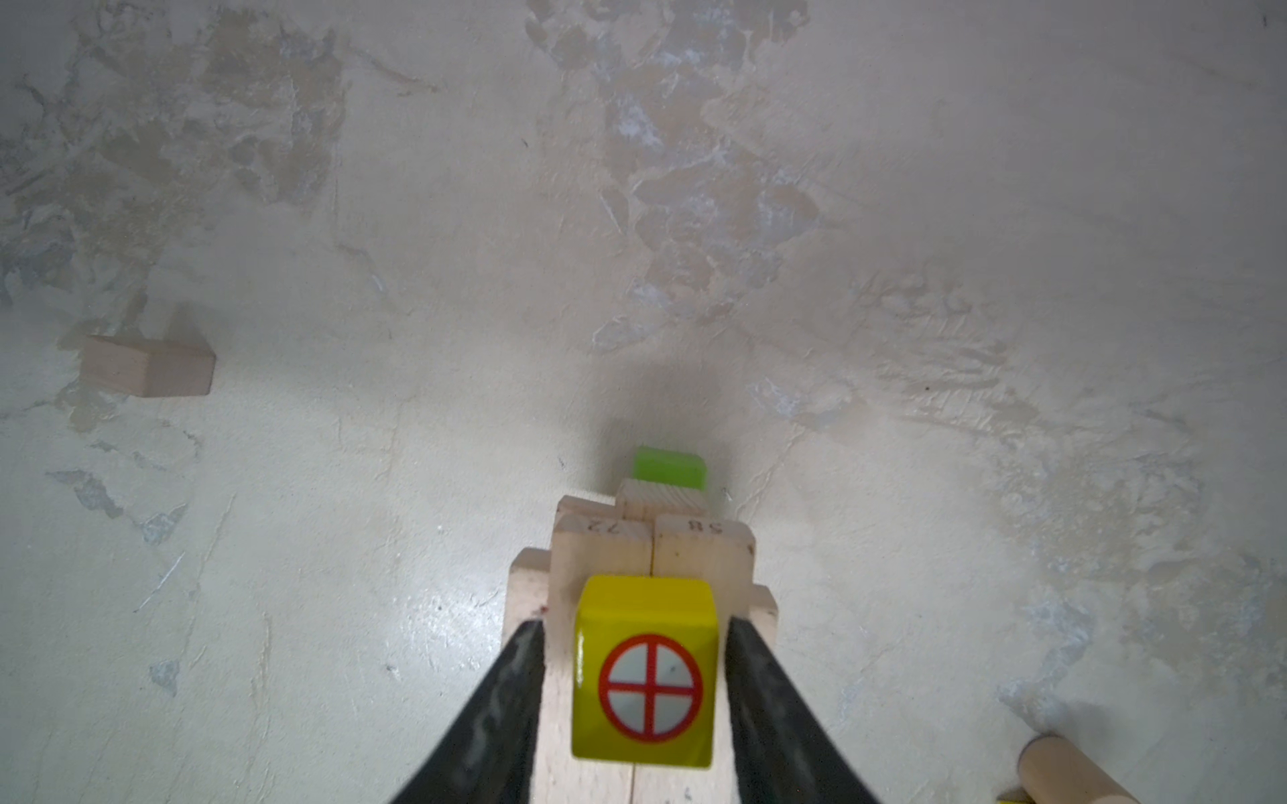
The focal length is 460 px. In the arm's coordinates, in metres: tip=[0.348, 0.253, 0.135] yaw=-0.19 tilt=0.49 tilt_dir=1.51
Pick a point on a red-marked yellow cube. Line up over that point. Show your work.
Red-marked yellow cube: at (645, 685)
Going straight down, the gripper lands at: (631, 655)
Error right in the picture: about 0.003 m
Error up in the picture: about -0.004 m
Picture right, in the arm's axes = (cos(yaw), sin(yaw)) = (cos(-0.19), sin(-0.19)) = (0.982, -0.189)
Picture up, in the arm's axes = (-sin(yaw), cos(yaw)) = (0.189, 0.982)
Move = error right * picture right + error up * picture up = 0.003 * (0.982, -0.189) + (-0.004) * (0.189, 0.982) = (0.002, -0.004) m
New position = tip + move = (0.348, 0.253) + (0.002, -0.004) = (0.350, 0.249) m
Distance to move = sqrt(0.002^2 + (-0.004)^2) = 0.004 m
Lined up before moving (within 0.02 m)? 0.004 < 0.02, so yes
